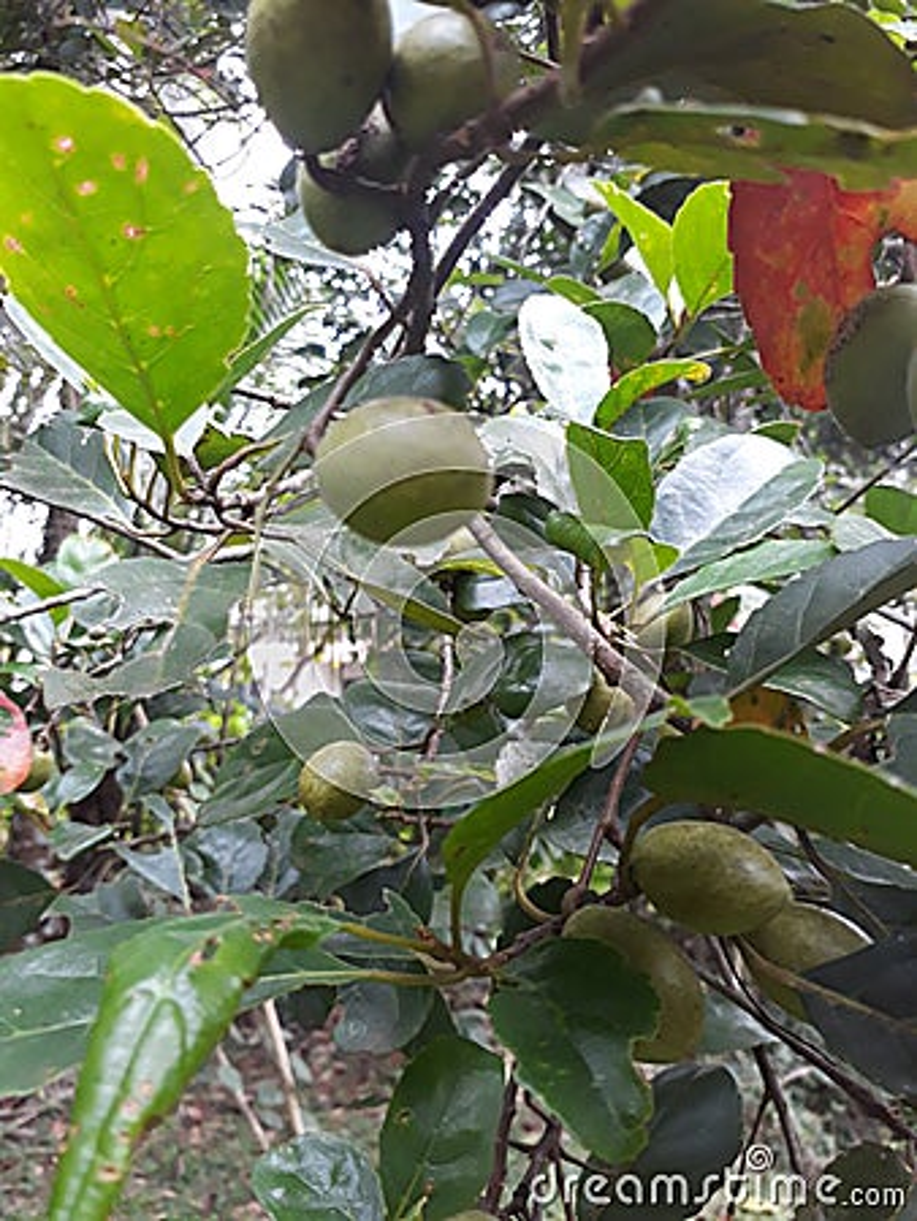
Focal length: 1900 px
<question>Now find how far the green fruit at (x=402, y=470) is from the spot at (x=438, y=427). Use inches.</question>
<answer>0.4 in.</answer>
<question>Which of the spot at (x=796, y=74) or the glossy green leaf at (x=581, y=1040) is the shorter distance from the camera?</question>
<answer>The spot at (x=796, y=74).</answer>
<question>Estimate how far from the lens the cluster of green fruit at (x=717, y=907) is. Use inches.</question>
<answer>14.3 in.</answer>
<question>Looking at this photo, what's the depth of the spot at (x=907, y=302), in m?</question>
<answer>0.364 m.</answer>
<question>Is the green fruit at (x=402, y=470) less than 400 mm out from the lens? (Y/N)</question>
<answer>Y.</answer>
